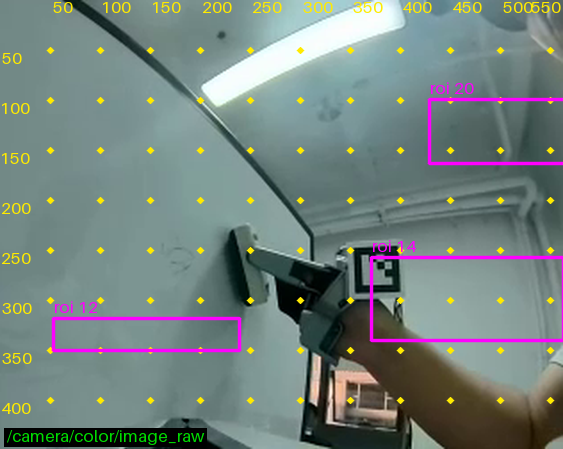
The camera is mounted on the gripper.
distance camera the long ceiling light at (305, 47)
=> around 1449 millimetres
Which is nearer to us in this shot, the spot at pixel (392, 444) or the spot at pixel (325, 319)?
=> the spot at pixel (325, 319)
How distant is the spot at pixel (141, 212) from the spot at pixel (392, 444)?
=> around 2262 millimetres
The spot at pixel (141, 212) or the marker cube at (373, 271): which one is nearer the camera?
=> the spot at pixel (141, 212)
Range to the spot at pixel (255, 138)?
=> around 2452 millimetres
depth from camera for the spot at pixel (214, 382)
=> around 297 millimetres
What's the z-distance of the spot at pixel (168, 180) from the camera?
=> around 312 millimetres
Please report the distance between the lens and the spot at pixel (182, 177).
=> around 339 millimetres
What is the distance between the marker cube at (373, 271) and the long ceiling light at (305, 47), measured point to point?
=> around 1513 millimetres
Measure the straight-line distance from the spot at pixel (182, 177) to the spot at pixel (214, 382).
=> around 272 millimetres
